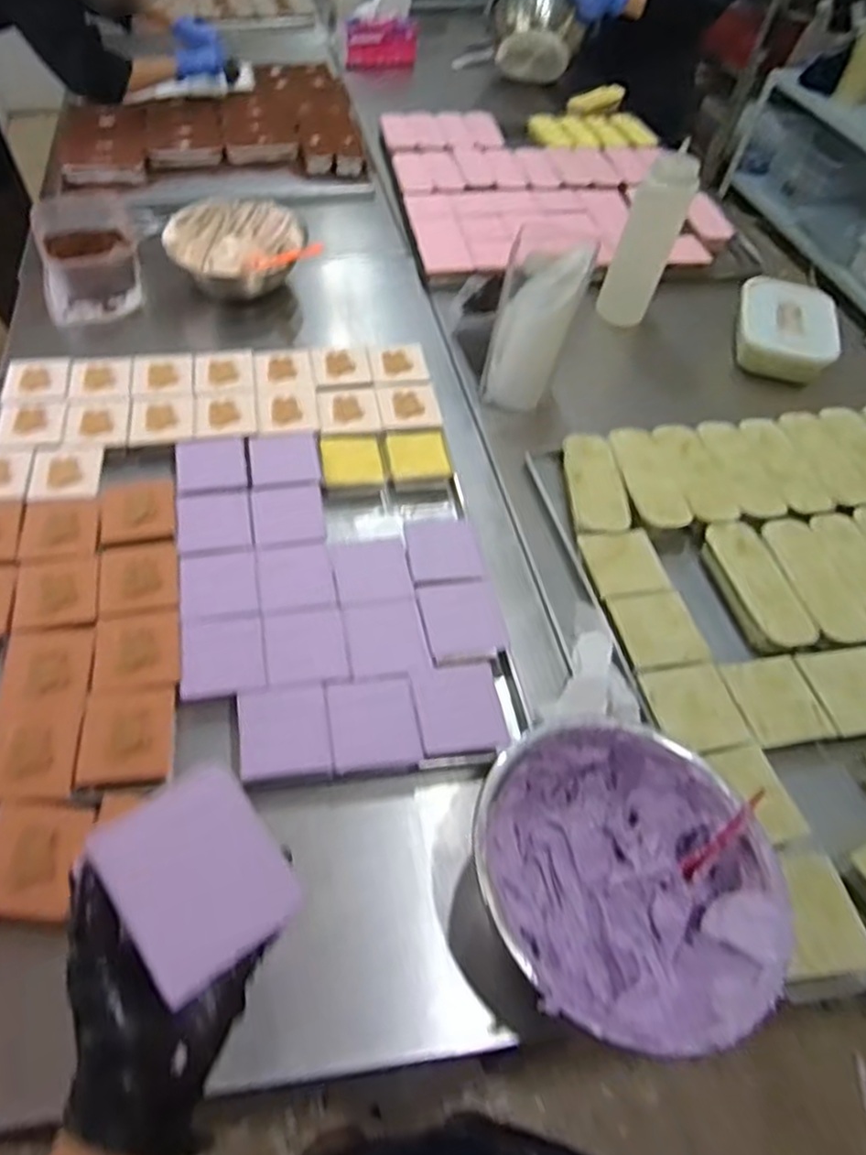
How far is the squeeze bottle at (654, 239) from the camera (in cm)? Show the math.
Edges: (681, 151), (610, 326)
Actual size ≈ 28.9 cm
Apparent size = √((681 − 610)² + (326 − 151)²) = 189 px
Focal length ≈ 740 px
Depth = focal length × actual size ÷ apparent size = 740 × 28.9 ÷ 189 = 113.2 cm
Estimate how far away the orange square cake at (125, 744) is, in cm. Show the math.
Edges: (123, 692), (123, 788)
Actual size ≈ 9.1 cm
Apparent size = 788 − 692 = 96 px
Depth = focal length × actual size ÷ apparent size = 740 × 9.1 ÷ 96 = 70.1 cm
